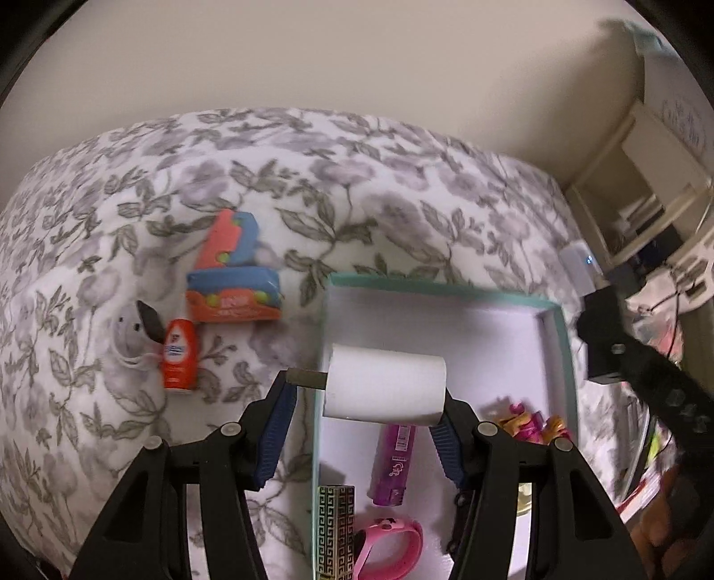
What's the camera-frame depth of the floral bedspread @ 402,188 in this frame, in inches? About 11.1 inches
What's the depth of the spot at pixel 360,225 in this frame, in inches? About 9.9 inches
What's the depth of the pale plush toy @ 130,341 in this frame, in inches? About 6.7 inches
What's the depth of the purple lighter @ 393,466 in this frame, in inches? About 6.3 inches
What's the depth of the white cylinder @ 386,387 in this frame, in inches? About 3.6 inches
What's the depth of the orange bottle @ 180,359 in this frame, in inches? About 6.3 inches
